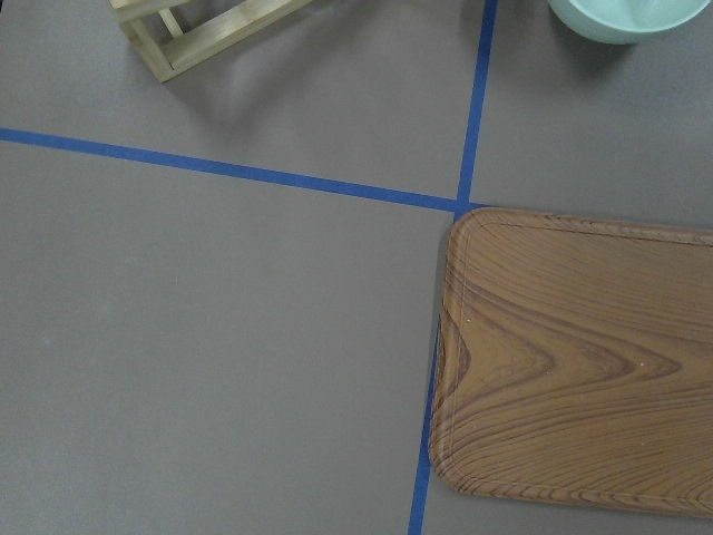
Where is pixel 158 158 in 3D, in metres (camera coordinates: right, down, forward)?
(-0.159, -0.089, 0.414)

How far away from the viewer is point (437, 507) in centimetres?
39.0

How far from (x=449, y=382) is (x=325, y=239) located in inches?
5.72

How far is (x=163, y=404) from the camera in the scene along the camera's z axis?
1.301 feet

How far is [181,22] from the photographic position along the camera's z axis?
0.43 meters

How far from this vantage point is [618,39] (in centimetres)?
38.7

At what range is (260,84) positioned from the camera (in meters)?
0.42

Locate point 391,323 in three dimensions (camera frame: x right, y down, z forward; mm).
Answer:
(27, 41, 403)

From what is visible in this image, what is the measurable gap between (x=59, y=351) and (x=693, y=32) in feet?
1.88

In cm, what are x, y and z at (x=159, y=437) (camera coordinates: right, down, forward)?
(-15.0, 12.7, 39.4)

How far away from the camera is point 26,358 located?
399 mm

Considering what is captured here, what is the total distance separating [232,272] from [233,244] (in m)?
0.02

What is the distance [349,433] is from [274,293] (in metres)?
0.12

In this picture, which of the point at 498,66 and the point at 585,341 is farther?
the point at 498,66

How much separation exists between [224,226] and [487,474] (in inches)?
10.79

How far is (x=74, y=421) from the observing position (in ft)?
1.29

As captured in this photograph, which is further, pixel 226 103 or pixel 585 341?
pixel 226 103

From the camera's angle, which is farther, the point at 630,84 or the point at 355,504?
the point at 630,84

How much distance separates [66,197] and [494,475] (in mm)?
393

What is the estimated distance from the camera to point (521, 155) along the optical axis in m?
0.42

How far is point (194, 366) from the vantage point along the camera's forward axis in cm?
39.9
